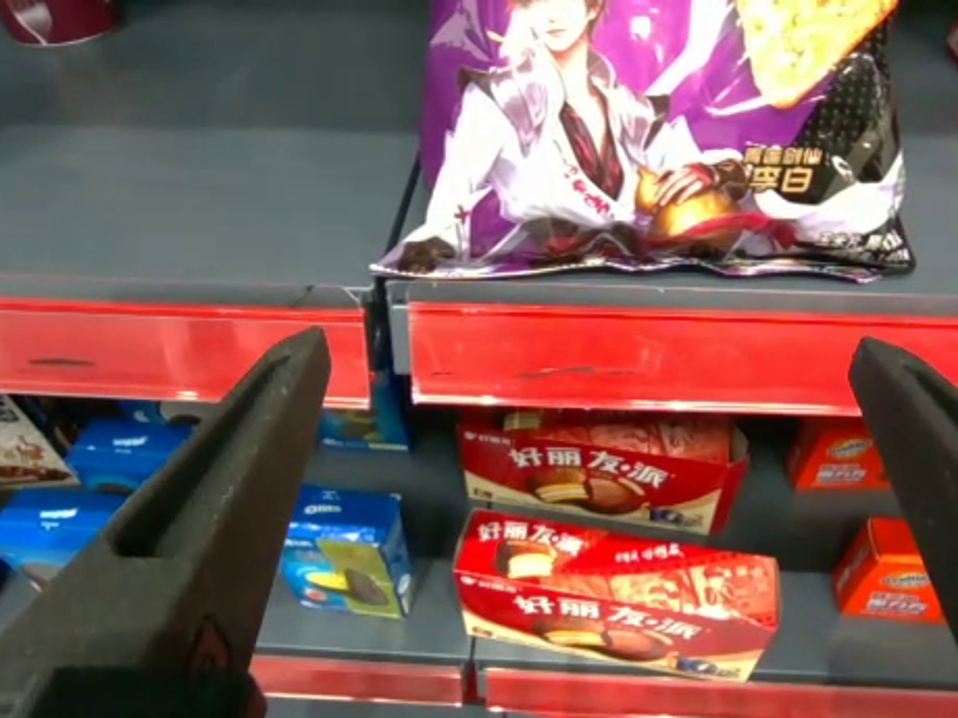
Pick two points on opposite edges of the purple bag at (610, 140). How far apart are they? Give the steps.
Physical size ~ 15.5 cm
Endpoints: (423, 140), (898, 140)
Apparent size = 898 - 423 = 475 px
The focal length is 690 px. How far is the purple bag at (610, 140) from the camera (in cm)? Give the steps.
Distance = focal length * physical size / apparent size = 690 * 15.5 / 475 = 22.5 cm
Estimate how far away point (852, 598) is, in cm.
54.5
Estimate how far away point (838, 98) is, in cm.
20.8
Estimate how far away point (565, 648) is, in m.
0.524
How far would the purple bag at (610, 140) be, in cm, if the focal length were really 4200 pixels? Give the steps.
Distance = focal length * physical size / apparent size = 4200 * 15.5 / 475 = 137.1 cm
